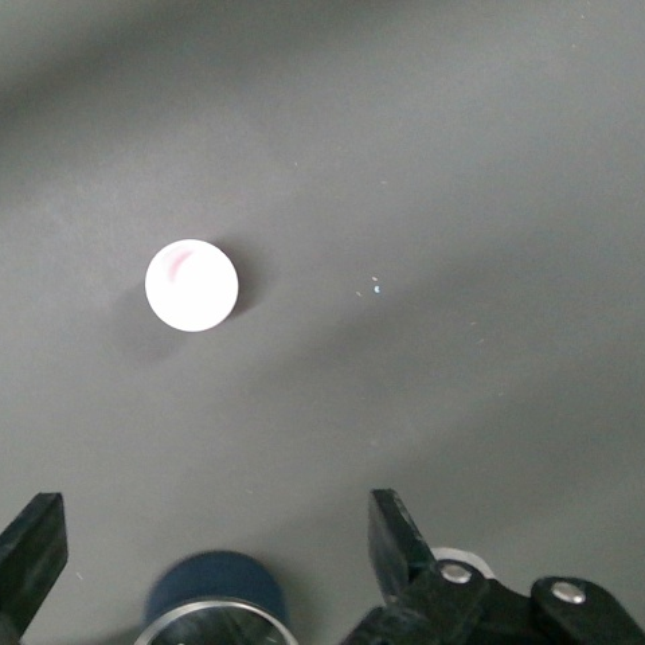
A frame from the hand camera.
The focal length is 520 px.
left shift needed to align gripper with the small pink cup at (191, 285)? yes
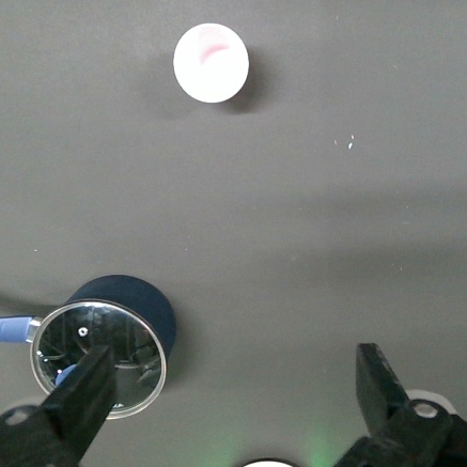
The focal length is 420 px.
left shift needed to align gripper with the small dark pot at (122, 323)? yes
